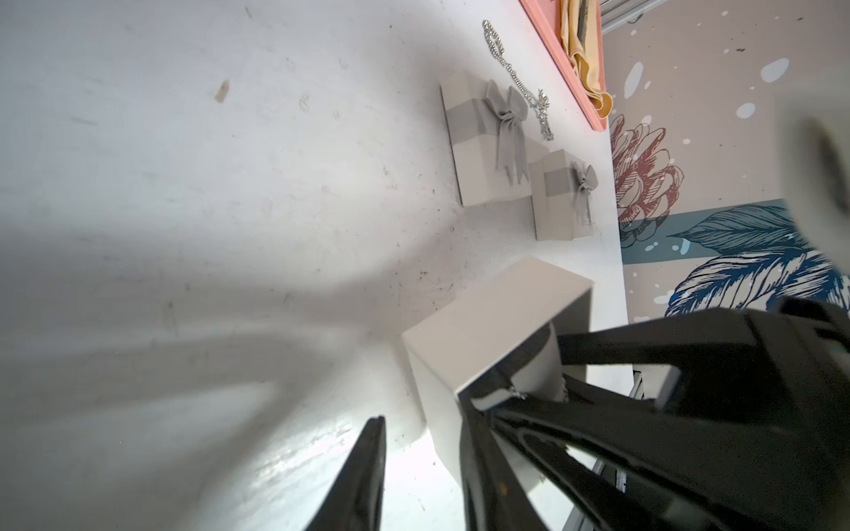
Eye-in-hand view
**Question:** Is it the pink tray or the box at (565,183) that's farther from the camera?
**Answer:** the pink tray

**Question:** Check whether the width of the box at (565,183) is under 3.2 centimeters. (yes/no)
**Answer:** no

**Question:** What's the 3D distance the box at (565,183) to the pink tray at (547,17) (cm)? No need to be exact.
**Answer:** about 23 centimeters

